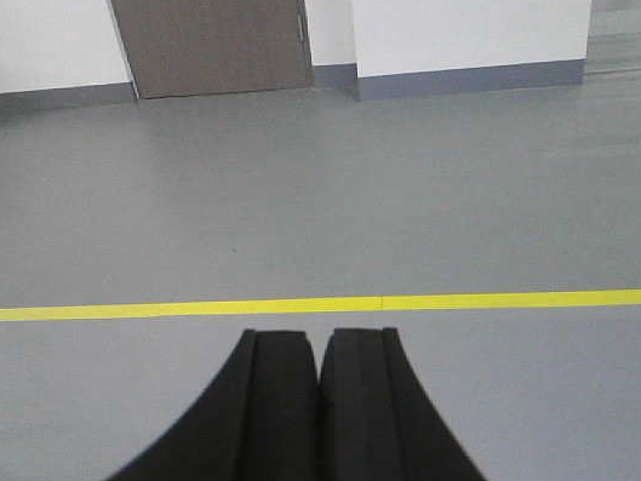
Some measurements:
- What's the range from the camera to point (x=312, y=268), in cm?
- approx. 165.0 cm
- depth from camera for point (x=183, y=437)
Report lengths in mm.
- approx. 100 mm
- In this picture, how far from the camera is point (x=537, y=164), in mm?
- approx. 1976 mm
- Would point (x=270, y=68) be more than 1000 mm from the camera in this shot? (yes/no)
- yes
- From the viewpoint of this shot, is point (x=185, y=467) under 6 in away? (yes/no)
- yes
